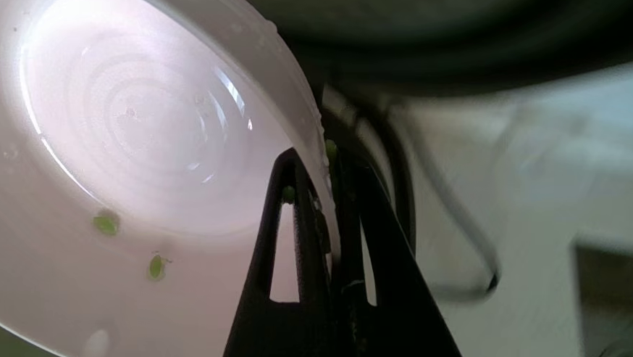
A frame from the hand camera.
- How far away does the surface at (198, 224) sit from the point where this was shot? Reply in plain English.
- The surface at (198, 224) has a depth from the camera of 16.2 cm.
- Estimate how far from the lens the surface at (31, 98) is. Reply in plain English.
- The surface at (31, 98) sits 13.5 cm from the camera.
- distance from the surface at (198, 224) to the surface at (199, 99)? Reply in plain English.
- Going straight from the surface at (198, 224) to the surface at (199, 99) covers 4.7 cm.
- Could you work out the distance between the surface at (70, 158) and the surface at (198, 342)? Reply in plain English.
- Measured in 3D, the distance from the surface at (70, 158) to the surface at (198, 342) is 7.3 cm.
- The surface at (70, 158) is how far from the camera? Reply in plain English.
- From where the picture was taken, the surface at (70, 158) is about 14.9 cm away.
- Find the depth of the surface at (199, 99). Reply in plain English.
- From where the picture was taken, the surface at (199, 99) is about 13.9 cm away.
